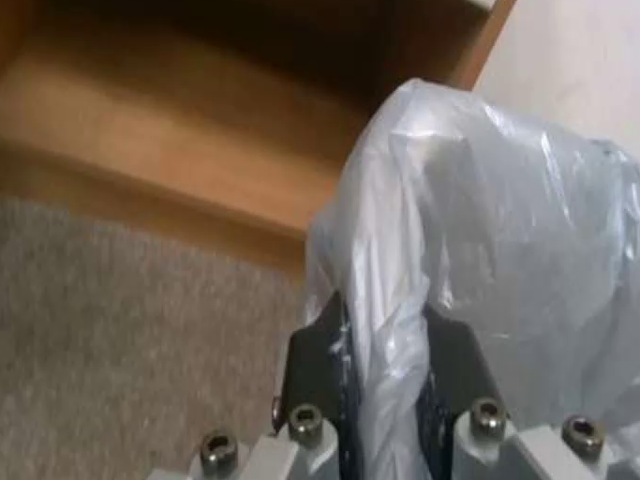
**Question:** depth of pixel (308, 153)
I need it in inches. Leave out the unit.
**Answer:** 20.4

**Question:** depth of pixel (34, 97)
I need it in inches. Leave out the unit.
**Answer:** 16.8

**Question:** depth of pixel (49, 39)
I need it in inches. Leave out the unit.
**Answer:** 18.3

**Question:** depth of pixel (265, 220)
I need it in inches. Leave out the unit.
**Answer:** 18.2

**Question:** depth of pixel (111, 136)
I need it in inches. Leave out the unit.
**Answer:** 17.3

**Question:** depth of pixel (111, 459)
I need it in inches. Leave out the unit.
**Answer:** 14.3

